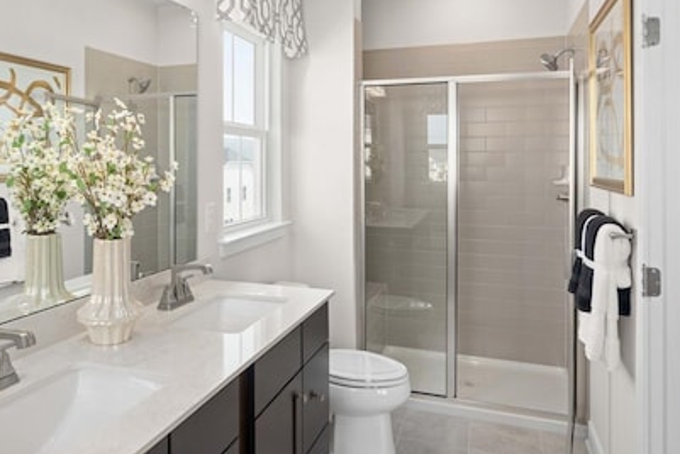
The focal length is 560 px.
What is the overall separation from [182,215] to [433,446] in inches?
67.9

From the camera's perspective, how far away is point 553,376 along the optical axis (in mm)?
3505

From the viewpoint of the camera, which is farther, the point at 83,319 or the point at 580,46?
the point at 580,46

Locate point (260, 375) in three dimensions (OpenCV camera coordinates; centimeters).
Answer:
(-22, 40, 153)

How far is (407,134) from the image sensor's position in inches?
129

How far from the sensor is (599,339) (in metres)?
2.08

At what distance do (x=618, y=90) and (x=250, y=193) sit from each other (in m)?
1.75

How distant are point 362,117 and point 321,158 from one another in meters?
0.34

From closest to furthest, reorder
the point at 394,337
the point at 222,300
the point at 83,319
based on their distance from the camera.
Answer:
the point at 83,319 < the point at 222,300 < the point at 394,337

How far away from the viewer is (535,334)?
357 centimetres

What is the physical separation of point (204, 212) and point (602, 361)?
1682 mm

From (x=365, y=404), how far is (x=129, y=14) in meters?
1.84

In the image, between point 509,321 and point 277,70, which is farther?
point 509,321

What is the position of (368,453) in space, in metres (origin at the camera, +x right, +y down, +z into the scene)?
(0.12, 1.04, 2.64)

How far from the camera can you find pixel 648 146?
1.73 meters

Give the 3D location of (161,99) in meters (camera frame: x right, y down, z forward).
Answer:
(-0.65, -0.46, 1.98)

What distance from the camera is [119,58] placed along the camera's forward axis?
1.77m

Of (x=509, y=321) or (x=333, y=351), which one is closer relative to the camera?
(x=333, y=351)

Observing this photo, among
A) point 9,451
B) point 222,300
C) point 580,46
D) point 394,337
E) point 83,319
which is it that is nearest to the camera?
point 9,451

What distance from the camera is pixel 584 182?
9.76 feet

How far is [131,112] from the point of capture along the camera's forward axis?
181 cm

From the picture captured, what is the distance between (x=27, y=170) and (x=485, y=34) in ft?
9.87

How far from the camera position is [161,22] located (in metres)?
1.97
